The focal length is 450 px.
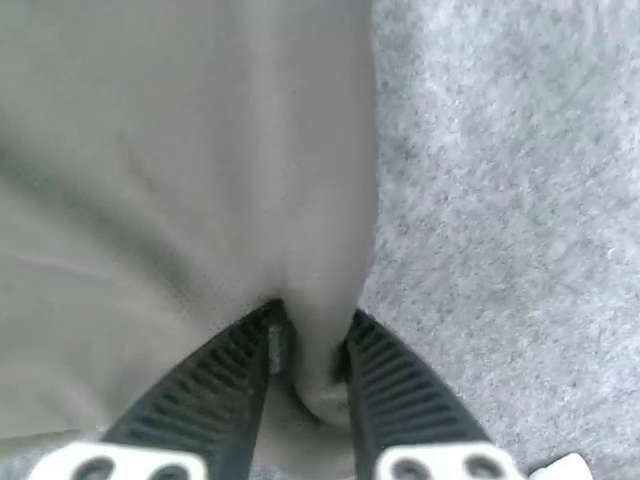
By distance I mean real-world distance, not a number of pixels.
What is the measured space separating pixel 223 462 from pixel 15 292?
0.099 metres

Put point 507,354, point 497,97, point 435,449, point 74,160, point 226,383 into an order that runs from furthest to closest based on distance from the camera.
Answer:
point 507,354 → point 497,97 → point 74,160 → point 226,383 → point 435,449

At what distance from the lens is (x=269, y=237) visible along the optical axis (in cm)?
14.4

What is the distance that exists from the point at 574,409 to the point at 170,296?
0.625 ft

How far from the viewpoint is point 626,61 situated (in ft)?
0.546

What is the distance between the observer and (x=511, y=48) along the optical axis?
155 millimetres

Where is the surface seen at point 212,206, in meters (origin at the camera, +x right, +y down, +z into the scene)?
(-0.036, -0.011, 0.140)

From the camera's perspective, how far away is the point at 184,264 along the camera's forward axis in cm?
14.4

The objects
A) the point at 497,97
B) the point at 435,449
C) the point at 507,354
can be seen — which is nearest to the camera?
the point at 435,449

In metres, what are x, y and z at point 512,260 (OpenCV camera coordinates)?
(0.073, 0.008, 0.181)

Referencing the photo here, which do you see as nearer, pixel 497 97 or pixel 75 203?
pixel 75 203

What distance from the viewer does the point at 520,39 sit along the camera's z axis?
0.510ft

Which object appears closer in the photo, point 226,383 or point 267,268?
point 226,383

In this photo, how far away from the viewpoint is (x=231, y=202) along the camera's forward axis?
5.52 inches

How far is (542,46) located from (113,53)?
0.455 feet

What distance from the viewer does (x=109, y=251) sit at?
13.9 centimetres

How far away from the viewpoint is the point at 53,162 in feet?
0.423

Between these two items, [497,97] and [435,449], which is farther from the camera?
[497,97]

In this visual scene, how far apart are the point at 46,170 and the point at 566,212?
18.3 centimetres

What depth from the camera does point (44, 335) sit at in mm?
141

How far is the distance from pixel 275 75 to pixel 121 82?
0.141ft

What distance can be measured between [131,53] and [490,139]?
0.120m

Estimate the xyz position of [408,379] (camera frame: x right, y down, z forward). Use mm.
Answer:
(17, 31, 100)
